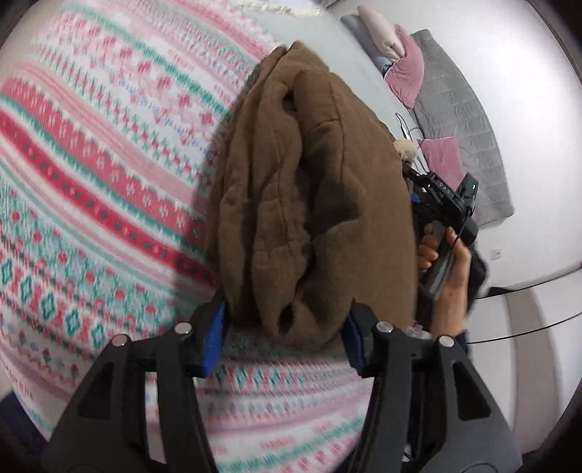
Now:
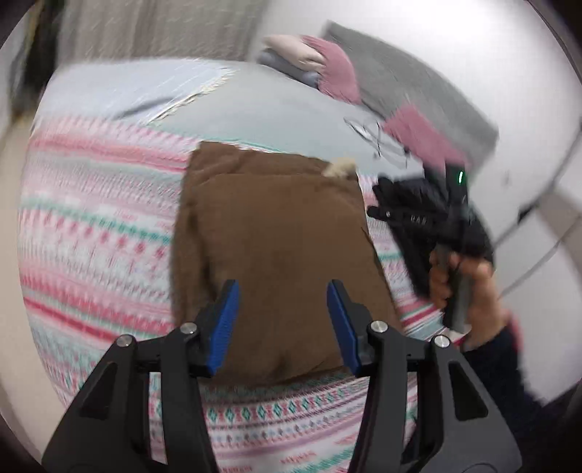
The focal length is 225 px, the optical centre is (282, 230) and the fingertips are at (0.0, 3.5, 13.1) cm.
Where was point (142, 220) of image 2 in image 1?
[198, 74]
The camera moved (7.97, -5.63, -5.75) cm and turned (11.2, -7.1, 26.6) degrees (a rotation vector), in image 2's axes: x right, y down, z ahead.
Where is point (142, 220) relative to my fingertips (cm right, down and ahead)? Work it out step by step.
In image 1: (198, 74)
Lens distortion: significant, but it mostly cancels in the depth
With the camera's turn undone = (198, 74) rotated by (-11.2, 7.1, -26.6) degrees = (191, 176)
Disparity in x = 191 - 142 = 49 px
Pixels from centre = 191 - 282 = -91 px
Depth = (focal length * move right - pixels from centre * move ahead) / disparity = (225 * 7.97 - (-91) * (-5.75)) / 49 = (1793.25 - 523.25) / 49 = 1270 / 49 = 25.9 cm
Right of the camera ~ -18.7 cm
Down from the camera ~ -1.3 cm
Offset = (right, down, depth) - fingertips = (-18.7, -1.3, 25.9) - (0.0, 3.5, 13.1) = (-18.7, -4.8, 12.8) cm
Would the fingertips close on that exact spot? no
